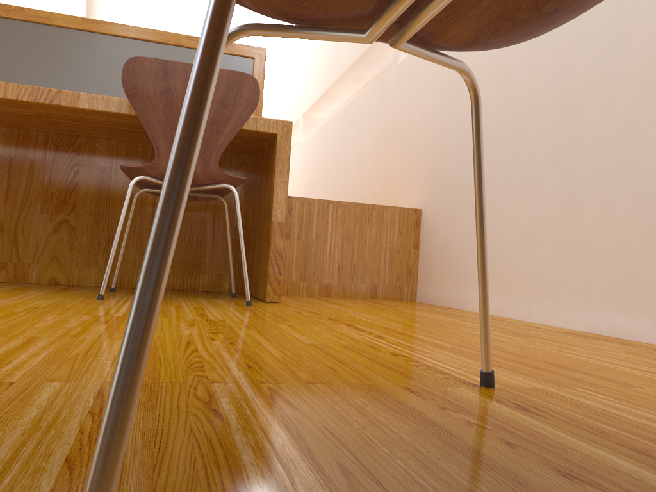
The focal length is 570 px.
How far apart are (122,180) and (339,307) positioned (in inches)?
39.0

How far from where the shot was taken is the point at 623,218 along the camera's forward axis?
1.42m

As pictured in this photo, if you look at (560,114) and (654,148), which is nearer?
(654,148)

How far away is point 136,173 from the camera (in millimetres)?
1665

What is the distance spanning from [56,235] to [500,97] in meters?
1.68

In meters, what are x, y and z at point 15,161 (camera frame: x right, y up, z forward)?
(-1.14, 0.31, 2.06)

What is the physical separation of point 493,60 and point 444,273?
0.83 m

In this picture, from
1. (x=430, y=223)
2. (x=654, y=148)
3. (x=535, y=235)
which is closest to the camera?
(x=654, y=148)

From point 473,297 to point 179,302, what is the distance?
105cm

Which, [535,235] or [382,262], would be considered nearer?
[535,235]

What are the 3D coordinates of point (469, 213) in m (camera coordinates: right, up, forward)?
(0.53, 0.12, 2.15)

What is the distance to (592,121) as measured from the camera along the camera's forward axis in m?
1.55

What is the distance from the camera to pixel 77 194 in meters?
2.12

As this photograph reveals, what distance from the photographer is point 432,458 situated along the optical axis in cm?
40

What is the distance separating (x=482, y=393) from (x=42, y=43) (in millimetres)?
2159

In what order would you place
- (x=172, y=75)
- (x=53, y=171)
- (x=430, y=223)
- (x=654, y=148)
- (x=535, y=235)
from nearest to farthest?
(x=654, y=148)
(x=172, y=75)
(x=535, y=235)
(x=53, y=171)
(x=430, y=223)

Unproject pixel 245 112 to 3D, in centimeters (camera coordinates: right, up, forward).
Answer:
(-24, 40, 169)

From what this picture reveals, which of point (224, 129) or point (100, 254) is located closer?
point (224, 129)

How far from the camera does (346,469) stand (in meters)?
0.37

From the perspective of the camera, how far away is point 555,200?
1.68 meters

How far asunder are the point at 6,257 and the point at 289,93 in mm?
4048

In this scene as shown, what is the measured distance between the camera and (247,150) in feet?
7.21

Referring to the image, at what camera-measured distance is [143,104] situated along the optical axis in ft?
5.27
